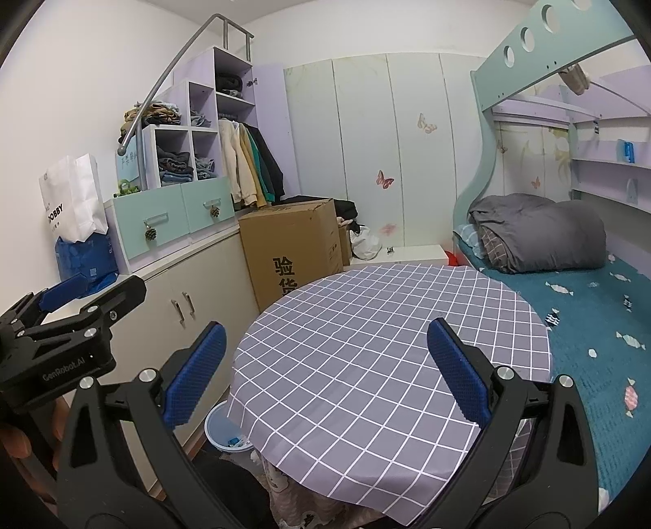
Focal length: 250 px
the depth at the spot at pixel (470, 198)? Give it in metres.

1.54 metres.

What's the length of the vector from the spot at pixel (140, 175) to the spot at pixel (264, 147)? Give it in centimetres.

94 centimetres.

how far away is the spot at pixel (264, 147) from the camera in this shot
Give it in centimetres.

158 centimetres.

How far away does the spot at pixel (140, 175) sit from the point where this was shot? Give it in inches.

32 inches.

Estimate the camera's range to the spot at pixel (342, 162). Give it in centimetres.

171 centimetres.

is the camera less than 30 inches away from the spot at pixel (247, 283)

No.

